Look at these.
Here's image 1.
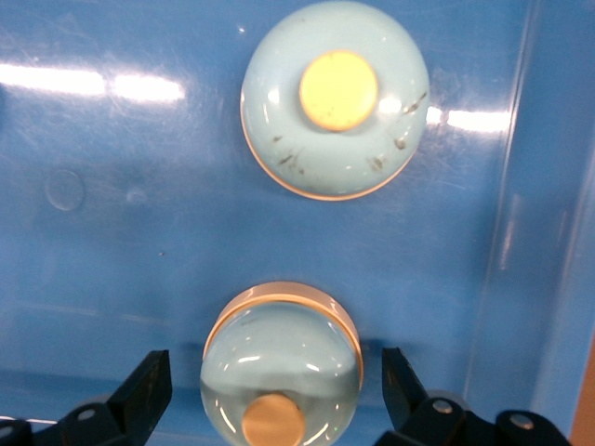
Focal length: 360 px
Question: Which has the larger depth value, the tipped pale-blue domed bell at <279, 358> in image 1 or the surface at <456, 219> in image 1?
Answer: The surface at <456, 219> in image 1.

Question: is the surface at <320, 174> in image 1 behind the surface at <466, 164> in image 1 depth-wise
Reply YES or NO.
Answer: NO

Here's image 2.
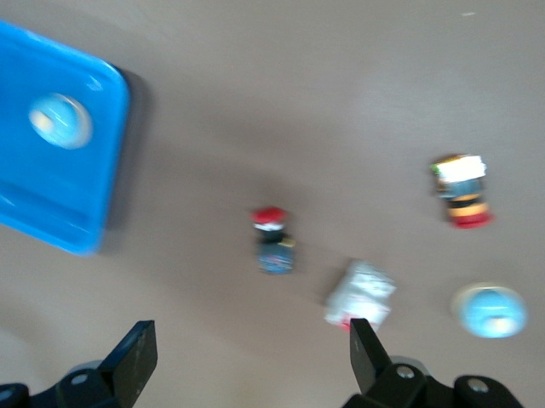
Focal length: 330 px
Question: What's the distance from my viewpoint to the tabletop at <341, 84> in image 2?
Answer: It's about 365 mm away.

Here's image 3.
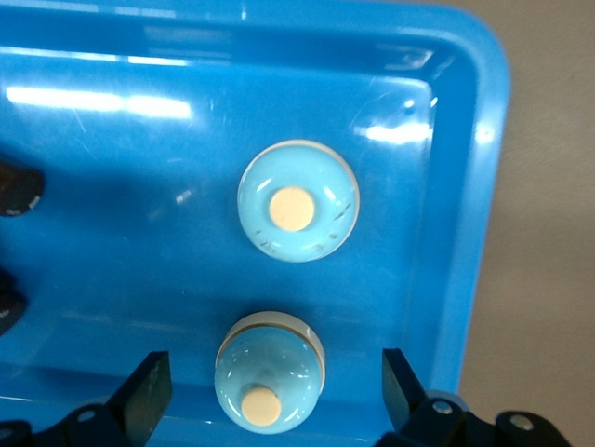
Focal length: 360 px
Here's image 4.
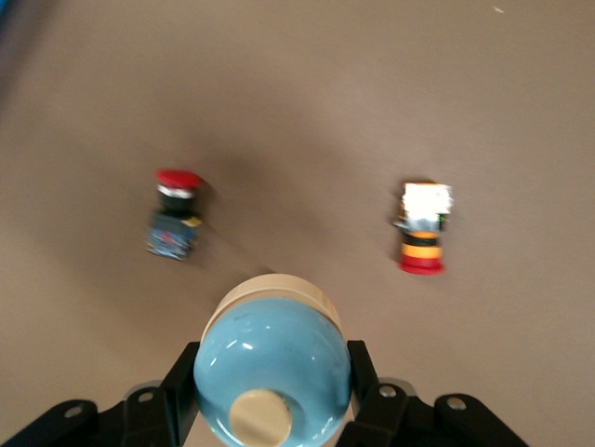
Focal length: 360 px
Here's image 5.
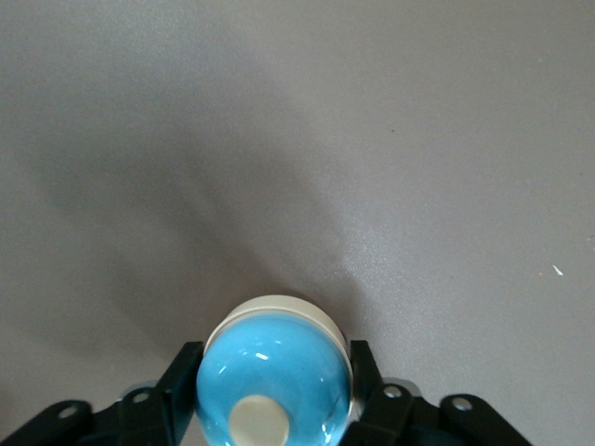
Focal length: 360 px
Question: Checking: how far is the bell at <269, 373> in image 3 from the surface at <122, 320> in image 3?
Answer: I get 103 mm.

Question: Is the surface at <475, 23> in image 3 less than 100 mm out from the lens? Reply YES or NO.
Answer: NO

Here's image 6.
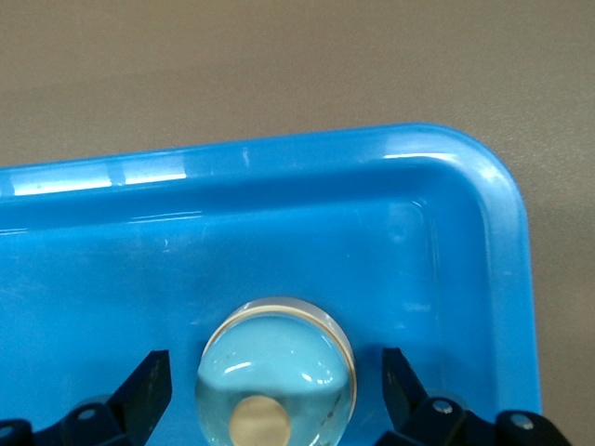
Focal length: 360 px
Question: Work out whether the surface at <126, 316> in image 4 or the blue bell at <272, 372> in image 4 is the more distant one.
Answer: The surface at <126, 316> in image 4 is farther.

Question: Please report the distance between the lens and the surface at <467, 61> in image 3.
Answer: Depth: 158 mm.

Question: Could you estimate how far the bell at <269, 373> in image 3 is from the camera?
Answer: Close to 182 mm.

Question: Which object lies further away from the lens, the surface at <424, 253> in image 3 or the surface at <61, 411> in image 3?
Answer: That would be the surface at <61, 411> in image 3.

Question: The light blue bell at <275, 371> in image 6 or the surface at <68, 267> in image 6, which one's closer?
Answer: The light blue bell at <275, 371> in image 6 is nearer.

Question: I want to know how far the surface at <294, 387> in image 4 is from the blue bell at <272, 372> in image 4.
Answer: ~9 mm

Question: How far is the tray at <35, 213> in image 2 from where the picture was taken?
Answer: Around 474 mm.

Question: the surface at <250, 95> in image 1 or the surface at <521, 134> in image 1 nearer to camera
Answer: It's the surface at <250, 95> in image 1.

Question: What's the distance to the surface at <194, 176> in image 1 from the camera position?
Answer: I'd estimate 141 mm.

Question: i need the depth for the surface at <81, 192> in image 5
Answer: It's roughly 149 mm from the lens.

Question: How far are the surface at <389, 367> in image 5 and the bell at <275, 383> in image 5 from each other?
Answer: Straight line: 68 mm.

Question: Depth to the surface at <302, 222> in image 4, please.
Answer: Somewhere near 335 mm.

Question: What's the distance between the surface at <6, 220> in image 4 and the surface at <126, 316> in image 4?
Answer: About 161 mm, straight-line.

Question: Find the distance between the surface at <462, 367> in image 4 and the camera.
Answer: Depth: 345 mm.

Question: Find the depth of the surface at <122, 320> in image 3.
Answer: It's roughly 221 mm from the lens.

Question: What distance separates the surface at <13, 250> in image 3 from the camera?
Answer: The surface at <13, 250> in image 3 sits about 216 mm away.

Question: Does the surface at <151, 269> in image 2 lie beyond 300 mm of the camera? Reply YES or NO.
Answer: YES

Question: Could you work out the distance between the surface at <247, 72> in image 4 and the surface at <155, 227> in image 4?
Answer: Roughly 159 mm in a straight line.

